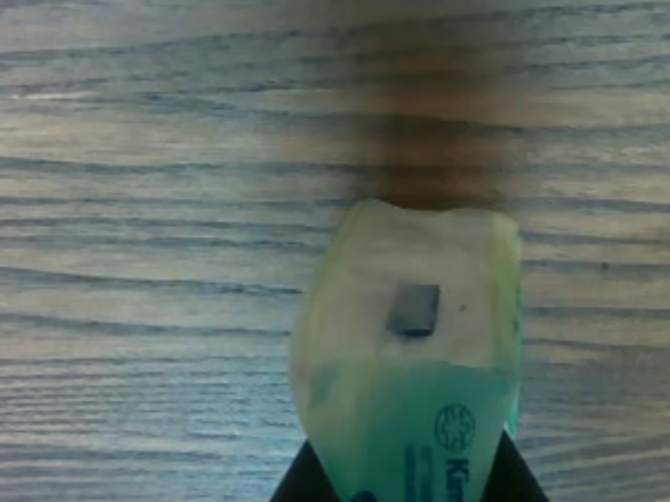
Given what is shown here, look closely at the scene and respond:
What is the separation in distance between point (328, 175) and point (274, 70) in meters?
0.02

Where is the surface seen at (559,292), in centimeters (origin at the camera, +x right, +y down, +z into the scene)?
(4.4, 0.8, 13.9)

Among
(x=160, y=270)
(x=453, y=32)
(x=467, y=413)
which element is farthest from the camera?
(x=160, y=270)

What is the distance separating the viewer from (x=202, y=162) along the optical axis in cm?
13.7

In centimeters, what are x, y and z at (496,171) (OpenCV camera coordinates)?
(3.0, -1.5, 13.2)

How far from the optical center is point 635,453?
0.491ft

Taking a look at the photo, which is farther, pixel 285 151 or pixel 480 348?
pixel 285 151

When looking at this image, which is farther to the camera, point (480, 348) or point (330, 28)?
point (330, 28)

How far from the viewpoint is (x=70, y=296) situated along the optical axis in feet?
0.49

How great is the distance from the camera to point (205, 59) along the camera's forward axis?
0.429 ft

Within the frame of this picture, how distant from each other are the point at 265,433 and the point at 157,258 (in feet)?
0.14

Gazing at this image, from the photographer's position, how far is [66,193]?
0.14m

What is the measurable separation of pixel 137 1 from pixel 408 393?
3.57 inches

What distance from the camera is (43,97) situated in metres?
0.14

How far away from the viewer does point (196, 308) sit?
14.7cm

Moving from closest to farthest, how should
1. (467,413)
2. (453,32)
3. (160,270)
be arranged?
(467,413), (453,32), (160,270)

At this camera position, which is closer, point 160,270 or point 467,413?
point 467,413

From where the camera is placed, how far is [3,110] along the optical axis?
0.14 metres

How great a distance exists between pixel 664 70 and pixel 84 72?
10.4 centimetres

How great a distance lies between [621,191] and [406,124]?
43 mm

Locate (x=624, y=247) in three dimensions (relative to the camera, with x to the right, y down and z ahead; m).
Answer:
(0.056, 0.000, 0.135)

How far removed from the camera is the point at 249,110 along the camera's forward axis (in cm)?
13.3
